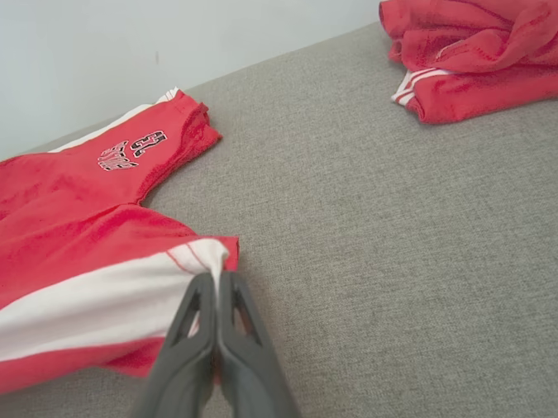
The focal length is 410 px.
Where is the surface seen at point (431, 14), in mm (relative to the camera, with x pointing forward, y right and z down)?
(313, 104, -132)

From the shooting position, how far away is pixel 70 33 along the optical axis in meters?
0.579

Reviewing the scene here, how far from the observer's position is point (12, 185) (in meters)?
0.340

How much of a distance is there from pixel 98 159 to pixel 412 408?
0.300 metres

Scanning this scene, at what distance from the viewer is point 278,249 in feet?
0.756

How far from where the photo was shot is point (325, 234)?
0.231 m

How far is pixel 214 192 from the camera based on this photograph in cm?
28.1

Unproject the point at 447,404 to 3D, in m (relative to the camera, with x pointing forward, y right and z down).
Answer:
(0.158, 0.067, 0.077)

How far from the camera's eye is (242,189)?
10.86 inches

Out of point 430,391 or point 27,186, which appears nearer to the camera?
point 430,391

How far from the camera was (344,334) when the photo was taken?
186 mm

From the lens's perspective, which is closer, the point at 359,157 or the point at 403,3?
the point at 359,157

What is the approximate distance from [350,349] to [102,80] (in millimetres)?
591

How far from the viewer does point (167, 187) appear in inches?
11.86

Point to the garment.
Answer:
(33, 235)

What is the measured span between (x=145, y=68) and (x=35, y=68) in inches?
6.50

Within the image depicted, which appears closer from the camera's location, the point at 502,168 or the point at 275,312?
the point at 275,312

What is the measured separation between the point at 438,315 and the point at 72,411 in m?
0.188
